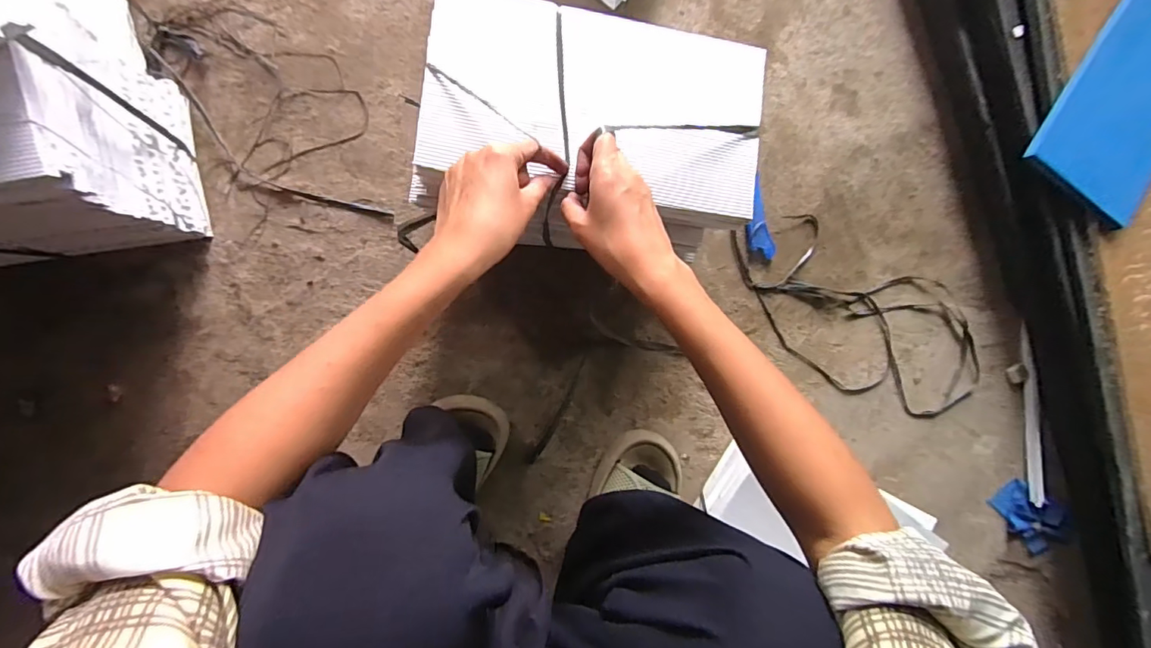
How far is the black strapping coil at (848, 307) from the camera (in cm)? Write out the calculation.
Edge pixels: (731, 249), (979, 381)
Real size ≈ 37.4 cm
Size in pixels = √((979 - 731)² + (381 - 249)²) = 281 px
Focal length ≈ 490 px
Distance = focal length × real size / size in pixels = 490 × 37.4 / 281 = 65.2 cm
